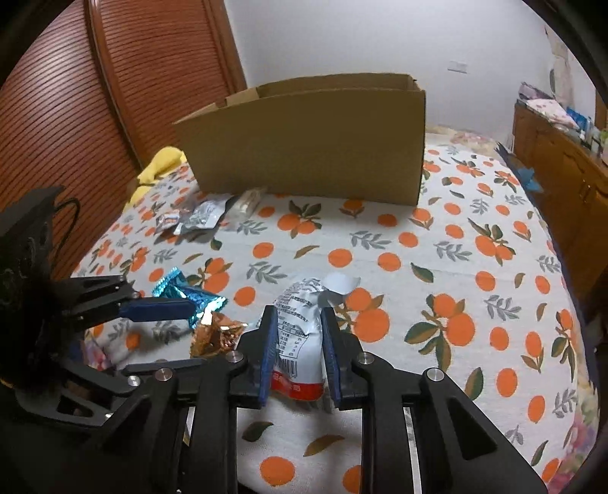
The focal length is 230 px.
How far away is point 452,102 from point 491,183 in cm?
193.4

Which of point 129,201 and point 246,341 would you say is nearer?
point 246,341

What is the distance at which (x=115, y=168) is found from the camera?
0.657m

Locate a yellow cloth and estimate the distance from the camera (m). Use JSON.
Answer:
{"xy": [160, 167], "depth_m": 0.644}

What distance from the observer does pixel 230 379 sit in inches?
2.63

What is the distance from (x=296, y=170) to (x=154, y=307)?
19.6cm

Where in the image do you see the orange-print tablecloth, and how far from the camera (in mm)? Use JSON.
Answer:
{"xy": [456, 266], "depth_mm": 164}

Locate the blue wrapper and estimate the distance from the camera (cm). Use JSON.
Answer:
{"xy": [182, 291], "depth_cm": 18.3}

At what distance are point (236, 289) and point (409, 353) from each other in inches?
5.66

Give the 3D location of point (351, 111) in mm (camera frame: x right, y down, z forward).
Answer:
(47, -123, 174)

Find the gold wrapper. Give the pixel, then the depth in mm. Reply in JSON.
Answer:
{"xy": [215, 334], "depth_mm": 146}

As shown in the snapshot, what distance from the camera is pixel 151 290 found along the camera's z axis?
0.695 ft

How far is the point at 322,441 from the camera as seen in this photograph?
102mm

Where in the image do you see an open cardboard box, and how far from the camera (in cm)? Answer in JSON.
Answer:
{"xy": [312, 152], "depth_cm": 22.3}

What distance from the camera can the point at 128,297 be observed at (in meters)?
0.134

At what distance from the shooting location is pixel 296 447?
0.101 metres

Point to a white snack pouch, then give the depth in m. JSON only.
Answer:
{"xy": [300, 338], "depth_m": 0.107}

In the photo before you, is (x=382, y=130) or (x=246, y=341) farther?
(x=382, y=130)

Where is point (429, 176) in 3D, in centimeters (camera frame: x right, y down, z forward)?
(17.3, -10.0, 26.3)

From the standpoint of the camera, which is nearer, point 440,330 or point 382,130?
point 440,330

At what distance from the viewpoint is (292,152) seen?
9.10 inches

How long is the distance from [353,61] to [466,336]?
2144mm

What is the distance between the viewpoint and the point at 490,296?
5.35 inches
